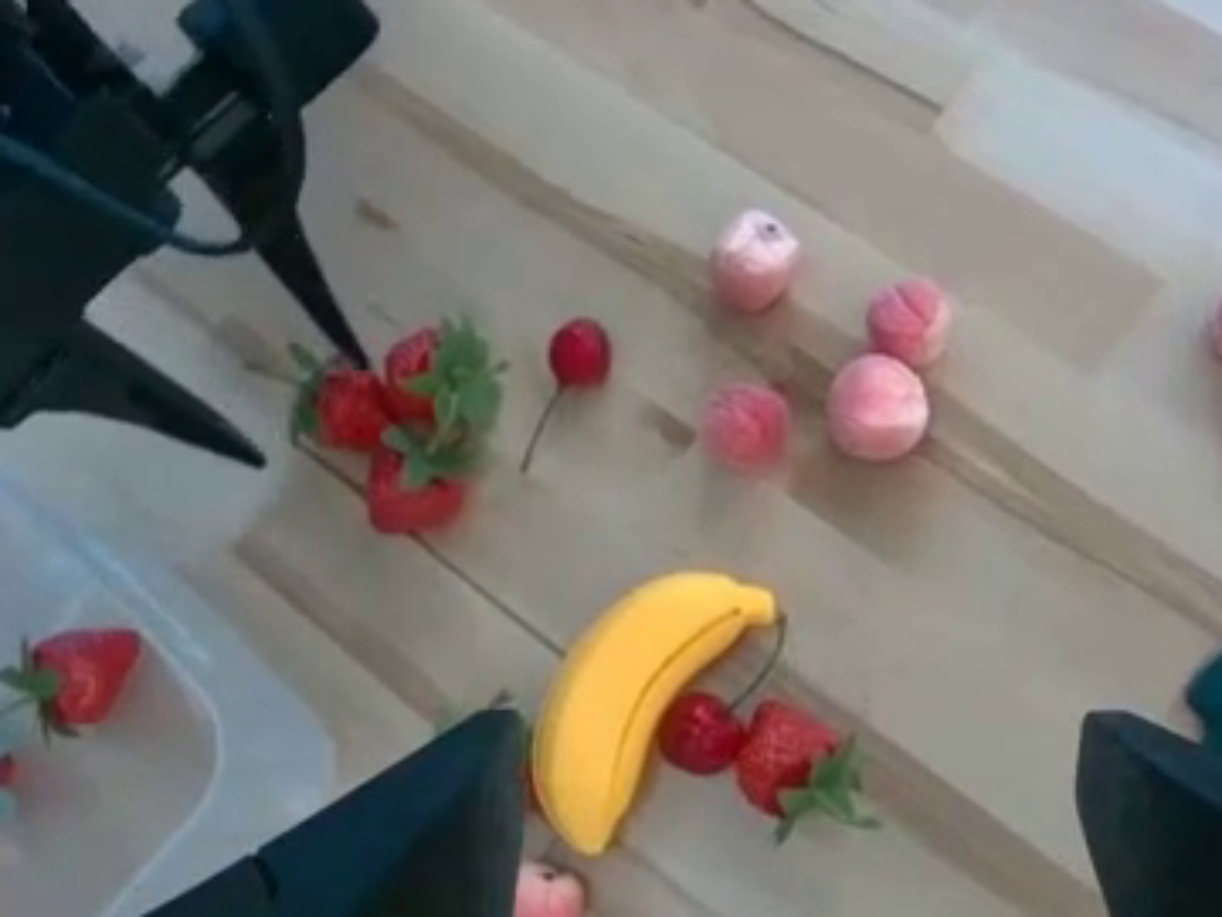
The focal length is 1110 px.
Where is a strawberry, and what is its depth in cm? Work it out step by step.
Position in the image: (700, 728)
Opposite edges: (660, 733), (745, 733)
Apparent size = 745 - 660 = 85 px
Real size ≈ 2.6 cm
Distance = focal length * real size / apparent size = 1110 * 2.6 / 85 = 34.0 cm
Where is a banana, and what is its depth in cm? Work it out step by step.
Position in the image: (683, 613)
Opposite edges: (543, 808), (717, 574)
Apparent size = sqrt((717 - 543)^2 + (808 - 574)^2) = 292 px
Real size ≈ 8.7 cm
Distance = focal length * real size / apparent size = 1110 * 8.7 / 292 = 33.1 cm
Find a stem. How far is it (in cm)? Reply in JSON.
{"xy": [758, 677], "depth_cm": 35.5}
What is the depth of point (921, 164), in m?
0.385
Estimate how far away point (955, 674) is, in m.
0.346
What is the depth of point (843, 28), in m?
0.400
